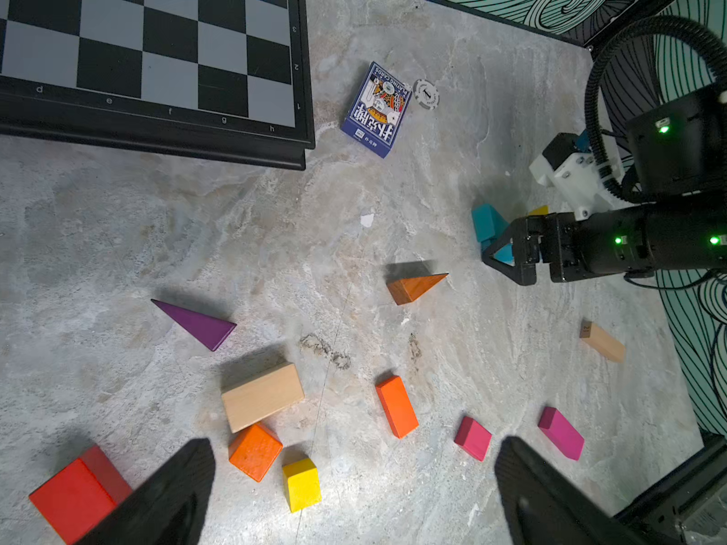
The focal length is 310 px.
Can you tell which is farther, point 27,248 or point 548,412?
point 548,412

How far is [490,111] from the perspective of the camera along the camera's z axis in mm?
455

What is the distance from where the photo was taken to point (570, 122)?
1.762ft

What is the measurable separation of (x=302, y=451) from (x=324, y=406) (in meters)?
0.039

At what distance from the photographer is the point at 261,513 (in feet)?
0.799

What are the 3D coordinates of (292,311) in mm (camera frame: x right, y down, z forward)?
(-67, 35, 285)

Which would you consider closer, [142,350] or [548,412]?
[142,350]

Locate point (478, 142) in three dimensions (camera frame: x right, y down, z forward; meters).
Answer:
(0.158, -0.168, 0.433)

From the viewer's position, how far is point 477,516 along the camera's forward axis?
0.325 metres

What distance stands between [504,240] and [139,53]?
1.247 feet

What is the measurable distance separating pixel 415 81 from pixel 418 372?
1.119 ft

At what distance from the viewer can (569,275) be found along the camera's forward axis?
323 mm

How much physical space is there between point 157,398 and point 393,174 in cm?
30.8

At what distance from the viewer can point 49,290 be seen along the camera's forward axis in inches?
8.44

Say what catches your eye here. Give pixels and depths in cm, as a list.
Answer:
- chessboard [111, 61]: 22.5 cm

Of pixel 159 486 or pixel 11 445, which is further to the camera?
pixel 11 445

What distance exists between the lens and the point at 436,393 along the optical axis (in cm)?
33.3

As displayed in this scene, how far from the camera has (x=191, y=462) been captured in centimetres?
8.1
